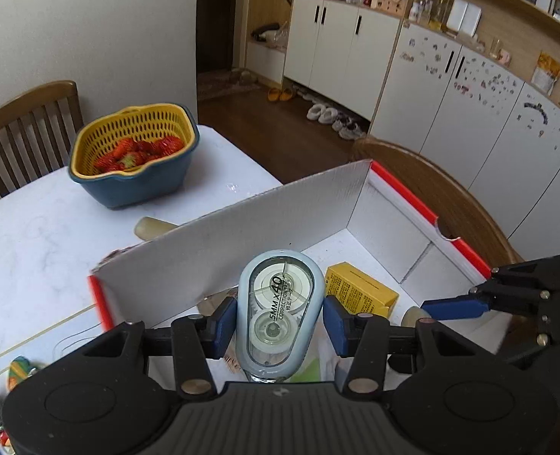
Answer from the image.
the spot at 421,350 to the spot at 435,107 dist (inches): 71.4
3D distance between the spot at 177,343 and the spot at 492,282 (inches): 8.5
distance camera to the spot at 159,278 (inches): 8.3
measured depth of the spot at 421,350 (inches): 2.9
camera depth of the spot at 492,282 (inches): 6.7
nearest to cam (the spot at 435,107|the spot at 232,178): spot at 232,178
